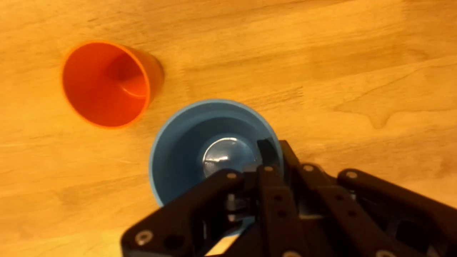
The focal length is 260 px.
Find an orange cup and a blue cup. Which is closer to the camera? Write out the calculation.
Orange cup: pixel (111, 73), depth ≈ 29.1 cm
Blue cup: pixel (205, 142), depth ≈ 20.9 cm
Compare the depths: 20.9 < 29.1
Closer: blue cup
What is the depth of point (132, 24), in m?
0.288
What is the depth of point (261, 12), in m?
0.279
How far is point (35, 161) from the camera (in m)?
0.346
